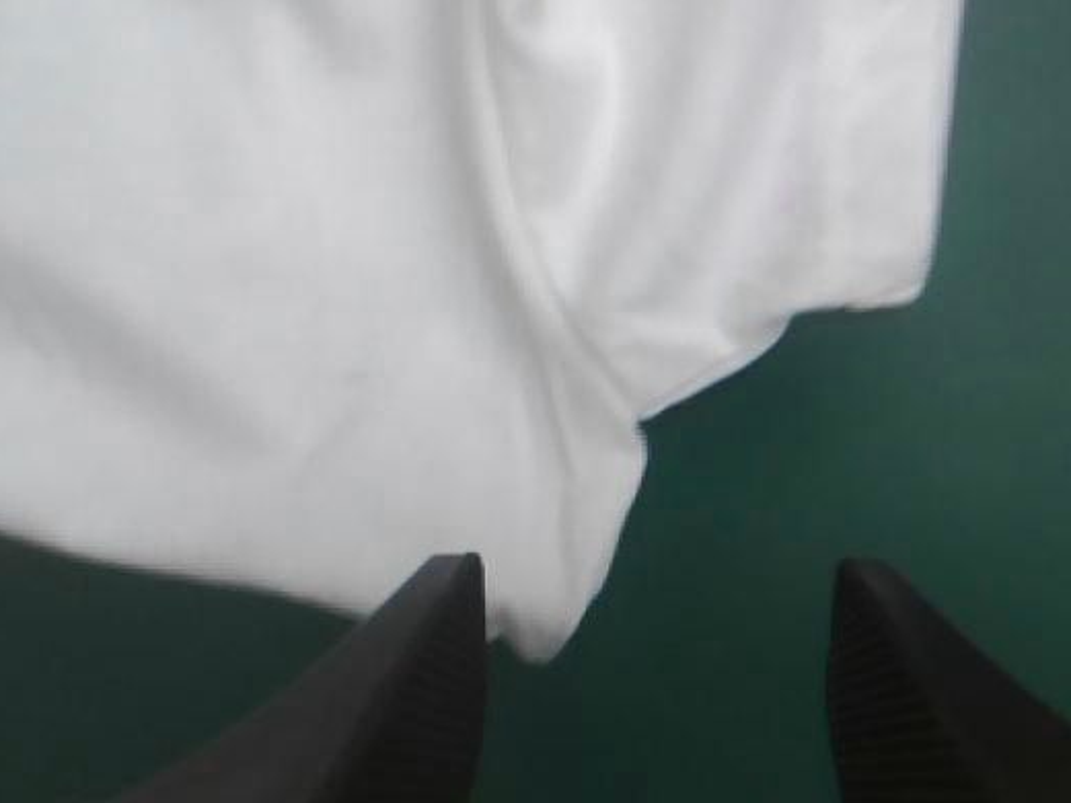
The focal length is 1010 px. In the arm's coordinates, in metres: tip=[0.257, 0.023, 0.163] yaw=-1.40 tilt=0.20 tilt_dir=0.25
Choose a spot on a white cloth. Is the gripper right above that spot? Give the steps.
White cloth: at (381, 210)
Going straight down, the gripper lands at: (658, 450)
Gap right in the picture ≈ -0.055 m
Gap up in the picture ≈ 0.048 m
Picture right, in the arm's axes = (cos(yaw), sin(yaw)) = (cos(-1.40), sin(-1.40)) = (0.170, -0.985)
Picture up, in the arm's axes = (-sin(yaw), cos(yaw)) = (0.985, 0.170)
Move = gap right × picture right + gap up × picture up = -0.055 × (0.170, -0.985) + 0.048 × (0.985, 0.170) = (0.038, 0.062) m
New position = tip + move = (0.257, 0.023) + (0.038, 0.062) = (0.295, 0.085) m
Length of the move = √(0.038² + 0.062²) = 0.073 m
Lined up (within 0.02 m)? 0.073 ≥ 0.02, so no
